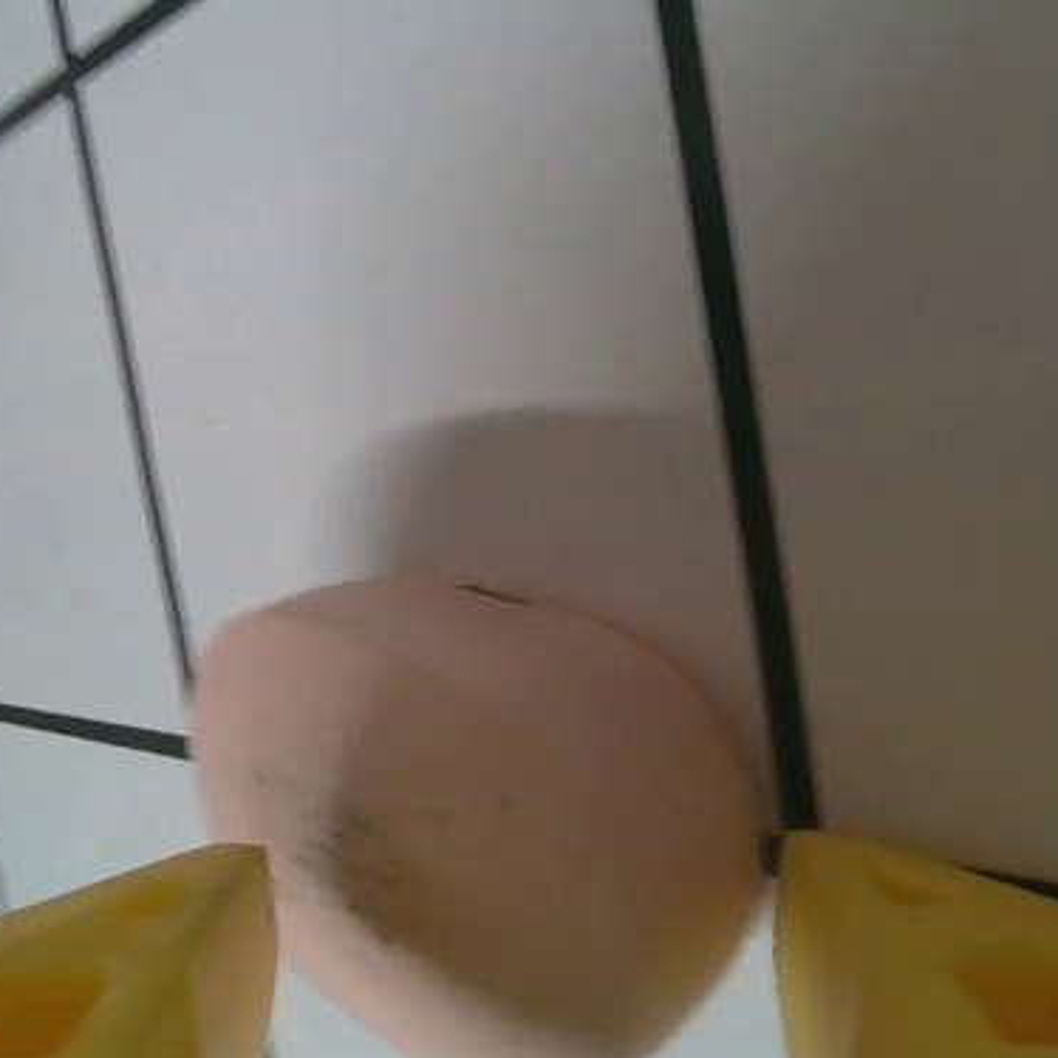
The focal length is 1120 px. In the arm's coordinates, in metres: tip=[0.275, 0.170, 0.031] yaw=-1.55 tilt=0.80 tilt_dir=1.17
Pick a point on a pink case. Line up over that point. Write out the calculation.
Pink case: pixel (490, 844)
Going straight down, the gripper lands at: (524, 899)
Error right in the image ≈ 0.000 m
Error up in the image ≈ 0.007 m
Image right, in the arm's axes = (cos(yaw), sin(yaw)) = (cos(-1.55), sin(-1.55)) = (0.021, -1.000)
Image up, in the arm's axes = (-sin(yaw), cos(yaw)) = (1.000, 0.021)
Move = error right * image right + error up * image up = 0.000 * (0.021, -1.000) + 0.007 * (1.000, 0.021) = (0.007, 0.000) m
Goal = tip + move = (0.275, 0.170) + (0.007, 0.000) = (0.282, 0.170) m
Length of the move = sqrt(0.007^2 + 0.000^2) = 0.007 m
Already lined up (within 0.02 m)? 0.007 < 0.02, so yes
